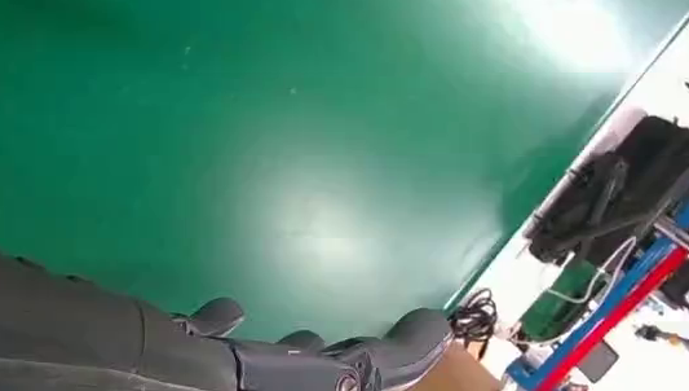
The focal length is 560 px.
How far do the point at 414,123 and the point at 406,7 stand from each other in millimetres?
111

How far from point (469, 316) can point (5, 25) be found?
0.796 m

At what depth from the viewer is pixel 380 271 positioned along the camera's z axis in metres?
0.577

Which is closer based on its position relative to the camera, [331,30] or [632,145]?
[331,30]

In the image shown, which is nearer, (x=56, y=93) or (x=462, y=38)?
(x=56, y=93)

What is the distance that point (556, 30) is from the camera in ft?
1.626

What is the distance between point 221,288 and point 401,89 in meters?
0.188

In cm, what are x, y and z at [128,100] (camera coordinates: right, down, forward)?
(-9.7, -4.3, 24.6)

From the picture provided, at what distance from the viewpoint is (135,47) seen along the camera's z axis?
0.232 metres

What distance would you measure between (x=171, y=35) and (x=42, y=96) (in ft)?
0.194

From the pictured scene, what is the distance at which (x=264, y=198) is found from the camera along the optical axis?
36.2 centimetres

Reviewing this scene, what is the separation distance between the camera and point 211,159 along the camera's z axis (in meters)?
0.306

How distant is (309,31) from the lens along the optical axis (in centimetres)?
29.5

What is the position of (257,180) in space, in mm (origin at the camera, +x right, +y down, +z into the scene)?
(-54, -9, 345)

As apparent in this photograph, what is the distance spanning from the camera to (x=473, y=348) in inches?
35.62

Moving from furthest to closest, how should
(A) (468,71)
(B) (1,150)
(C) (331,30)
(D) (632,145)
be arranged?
(D) (632,145) → (A) (468,71) → (C) (331,30) → (B) (1,150)

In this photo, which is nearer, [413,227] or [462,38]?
[462,38]

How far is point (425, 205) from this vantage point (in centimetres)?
54.9

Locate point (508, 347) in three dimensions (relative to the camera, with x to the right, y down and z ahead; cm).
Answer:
(32.7, 30.4, 113.2)

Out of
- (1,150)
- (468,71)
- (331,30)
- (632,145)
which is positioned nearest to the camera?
(1,150)

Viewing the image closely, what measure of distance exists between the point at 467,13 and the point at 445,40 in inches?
0.89

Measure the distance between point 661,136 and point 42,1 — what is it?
0.932 metres

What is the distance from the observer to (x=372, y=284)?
1.920 feet
